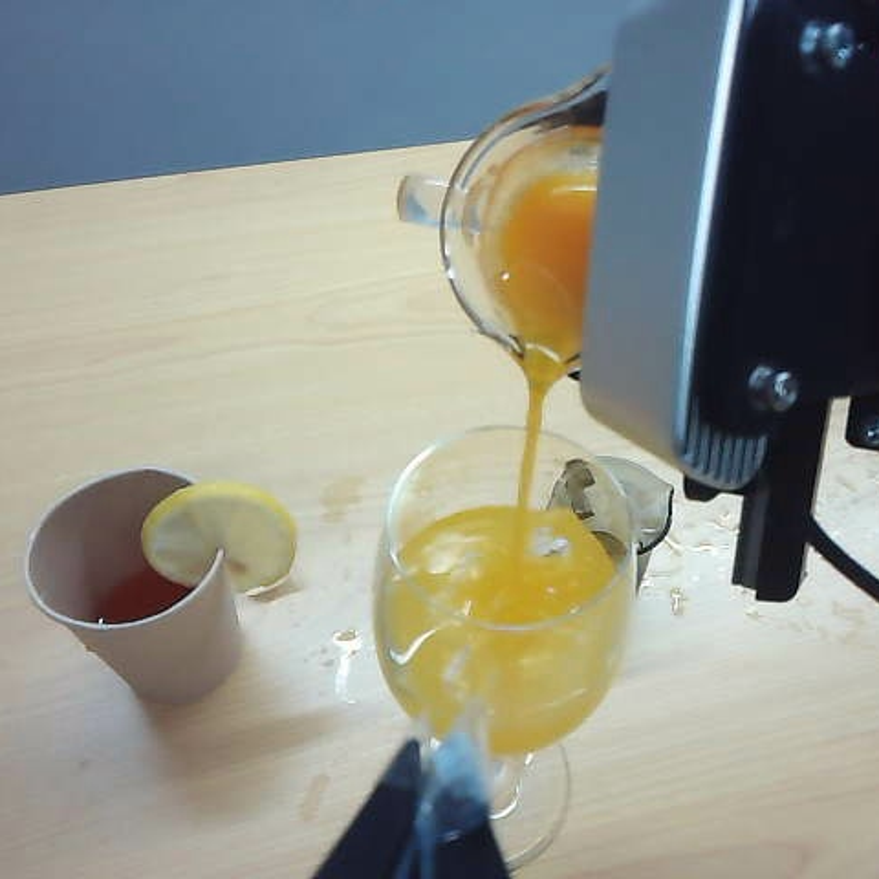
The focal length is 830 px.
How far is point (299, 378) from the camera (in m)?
0.52
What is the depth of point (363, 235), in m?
0.61
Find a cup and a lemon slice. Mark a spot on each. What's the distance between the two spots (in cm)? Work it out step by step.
Cup: at (178, 651), depth ~ 33.8 cm
Lemon slice: at (207, 517), depth ~ 32.4 cm
Offset in the image plane ~ 5.8 cm
Depth offset = 33.8 - 32.4 = 1.4 cm
Total distance = sqrt(offset in the image plane**2 + depth offset**2) = sqrt(5.8**2 + 1.4**2) = 6.0 cm
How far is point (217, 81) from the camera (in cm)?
164.4
